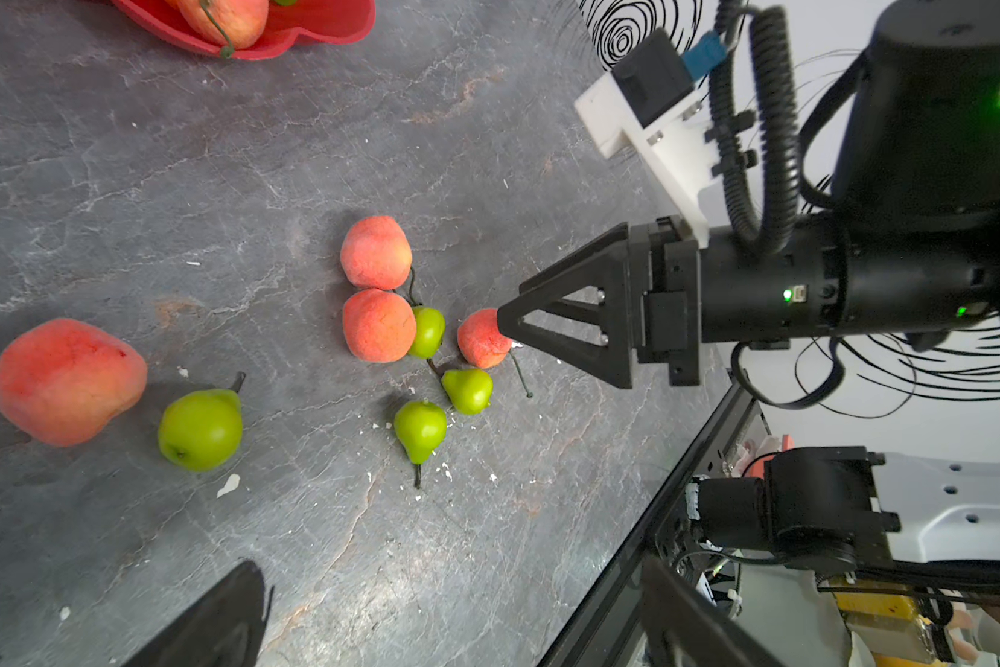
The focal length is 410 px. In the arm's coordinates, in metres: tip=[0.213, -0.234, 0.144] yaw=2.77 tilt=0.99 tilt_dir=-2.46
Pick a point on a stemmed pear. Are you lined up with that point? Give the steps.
Stemmed pear: pixel (200, 427)
Where the gripper would land if lowered vertically: (278, 543)
Gap right in the picture ≈ -0.045 m
Gap up in the picture ≈ 0.045 m
Picture right, in the arm's axes = (cos(yaw), sin(yaw)) = (cos(2.77), sin(2.77)) = (-0.932, 0.363)
Picture up, in the arm's axes = (-sin(yaw), cos(yaw)) = (-0.363, -0.932)
Move = gap right × picture right + gap up × picture up = -0.045 × (-0.932, 0.363) + 0.045 × (-0.363, -0.932) = (0.026, -0.058) m
Target = tip + move = (0.213, -0.234) + (0.026, -0.058) = (0.239, -0.292) m
Distance to move = √(0.026² + (-0.058)²) = 0.064 m
Lined up (within 0.02 m)? 0.064 ≥ 0.02, so no
